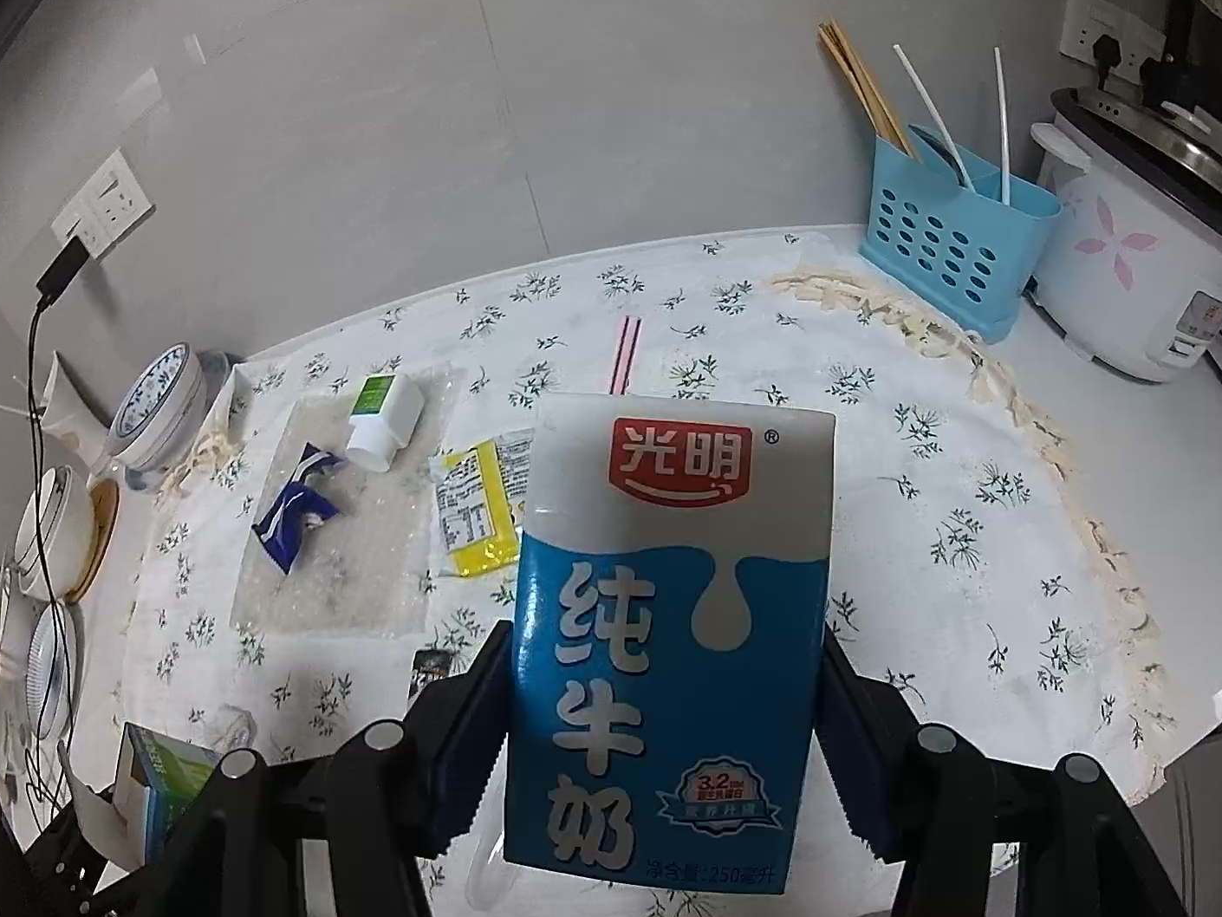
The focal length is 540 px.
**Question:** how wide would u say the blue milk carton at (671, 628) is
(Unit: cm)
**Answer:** about 6.1cm

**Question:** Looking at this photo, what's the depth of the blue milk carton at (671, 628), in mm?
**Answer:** about 101mm

